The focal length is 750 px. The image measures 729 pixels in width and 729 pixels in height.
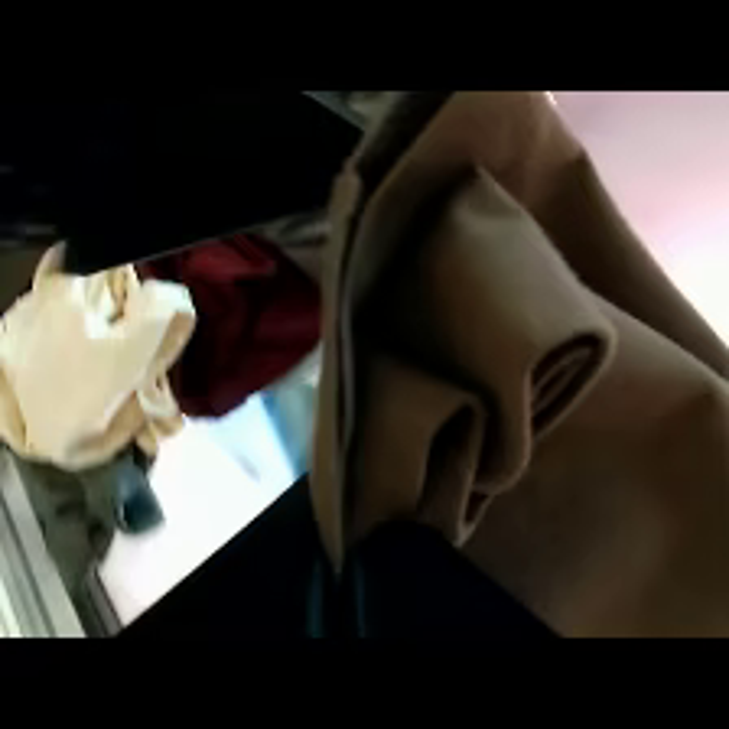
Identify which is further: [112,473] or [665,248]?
[112,473]

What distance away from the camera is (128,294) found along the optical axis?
1.980ft

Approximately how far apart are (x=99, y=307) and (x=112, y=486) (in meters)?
0.18

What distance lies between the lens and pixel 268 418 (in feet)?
2.07

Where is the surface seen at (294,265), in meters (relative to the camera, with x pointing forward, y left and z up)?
(0.638, 0.019, 0.120)

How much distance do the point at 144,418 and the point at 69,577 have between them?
0.576 feet

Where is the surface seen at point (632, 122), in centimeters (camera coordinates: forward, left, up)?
(54.1, -22.9, 20.5)

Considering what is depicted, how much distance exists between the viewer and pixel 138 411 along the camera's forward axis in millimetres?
640

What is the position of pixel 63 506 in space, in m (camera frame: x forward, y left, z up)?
(0.725, 0.246, -0.098)

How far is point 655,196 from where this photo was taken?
0.51 metres

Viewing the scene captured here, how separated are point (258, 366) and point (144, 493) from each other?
0.555 ft

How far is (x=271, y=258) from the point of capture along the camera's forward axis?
0.63 m

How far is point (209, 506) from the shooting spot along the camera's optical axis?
25.03 inches

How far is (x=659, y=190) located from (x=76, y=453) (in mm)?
501

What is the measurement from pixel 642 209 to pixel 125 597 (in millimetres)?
515

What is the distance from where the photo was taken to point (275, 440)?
617 millimetres

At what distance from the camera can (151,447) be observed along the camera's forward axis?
674 millimetres

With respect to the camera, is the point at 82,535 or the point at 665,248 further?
the point at 82,535

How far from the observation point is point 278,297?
62.7cm

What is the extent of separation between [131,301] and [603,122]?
15.14 inches
